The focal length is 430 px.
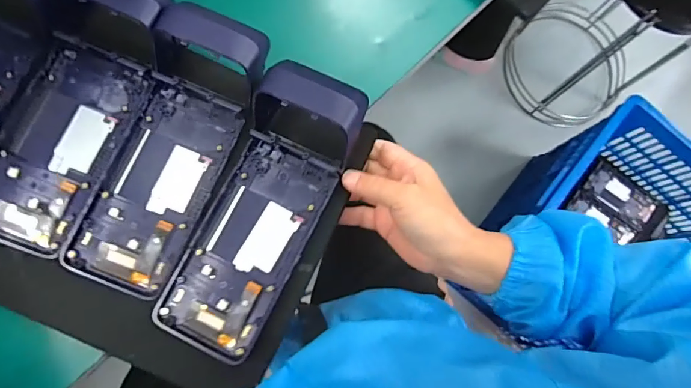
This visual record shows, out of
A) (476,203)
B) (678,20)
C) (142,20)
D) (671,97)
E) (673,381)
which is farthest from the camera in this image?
(671,97)

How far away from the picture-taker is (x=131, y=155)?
362 millimetres

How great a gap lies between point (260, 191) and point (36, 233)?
0.568 ft

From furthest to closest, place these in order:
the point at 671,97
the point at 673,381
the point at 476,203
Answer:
the point at 671,97, the point at 476,203, the point at 673,381

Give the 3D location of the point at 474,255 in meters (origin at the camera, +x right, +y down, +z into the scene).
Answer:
(0.098, 0.046, 0.310)

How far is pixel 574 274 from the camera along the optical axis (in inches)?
11.62

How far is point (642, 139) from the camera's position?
0.892 m

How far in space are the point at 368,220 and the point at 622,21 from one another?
4.115 ft

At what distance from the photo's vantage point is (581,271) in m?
0.293

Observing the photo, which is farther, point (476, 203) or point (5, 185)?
point (476, 203)

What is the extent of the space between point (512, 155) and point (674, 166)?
420 millimetres

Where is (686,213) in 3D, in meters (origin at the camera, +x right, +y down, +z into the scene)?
(0.826, 0.047, 0.963)

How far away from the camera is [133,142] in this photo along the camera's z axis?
364 millimetres

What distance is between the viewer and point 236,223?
34.7cm

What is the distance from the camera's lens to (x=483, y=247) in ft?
1.018

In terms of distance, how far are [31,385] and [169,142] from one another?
0.223 meters

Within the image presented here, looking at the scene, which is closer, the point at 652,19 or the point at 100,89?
the point at 100,89

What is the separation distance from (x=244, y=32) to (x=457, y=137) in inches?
37.47

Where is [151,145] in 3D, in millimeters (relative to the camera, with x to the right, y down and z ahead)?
(-156, -39, 364)

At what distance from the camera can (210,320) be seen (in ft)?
1.081

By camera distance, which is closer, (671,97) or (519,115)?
(519,115)

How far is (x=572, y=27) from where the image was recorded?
132.9cm

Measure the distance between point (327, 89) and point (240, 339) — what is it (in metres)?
0.199
